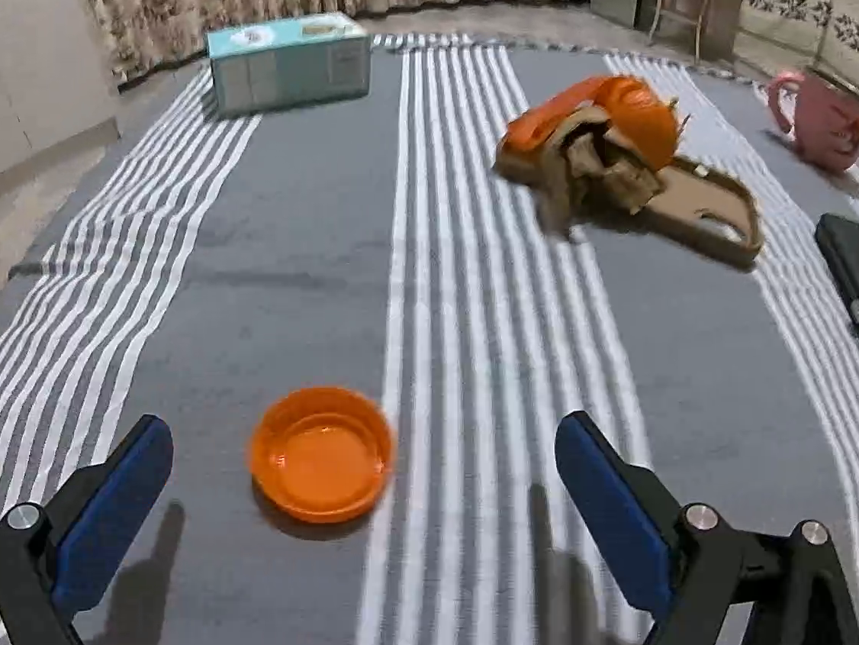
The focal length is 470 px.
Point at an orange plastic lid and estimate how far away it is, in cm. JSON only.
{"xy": [320, 453], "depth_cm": 13.0}
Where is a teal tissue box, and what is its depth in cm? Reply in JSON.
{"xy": [289, 64], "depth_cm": 28.2}
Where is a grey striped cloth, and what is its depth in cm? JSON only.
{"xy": [284, 229], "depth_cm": 20.7}
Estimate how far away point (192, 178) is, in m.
0.24
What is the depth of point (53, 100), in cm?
126.0
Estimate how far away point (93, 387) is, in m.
0.15
